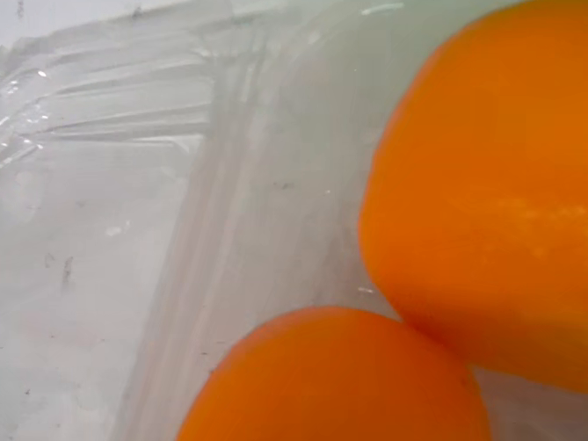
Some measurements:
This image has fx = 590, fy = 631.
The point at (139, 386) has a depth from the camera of 0.188m.
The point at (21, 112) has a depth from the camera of 0.243m.
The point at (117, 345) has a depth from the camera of 0.195m.
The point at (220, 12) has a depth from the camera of 0.220m.
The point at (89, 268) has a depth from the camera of 0.209m.
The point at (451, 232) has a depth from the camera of 0.102m.
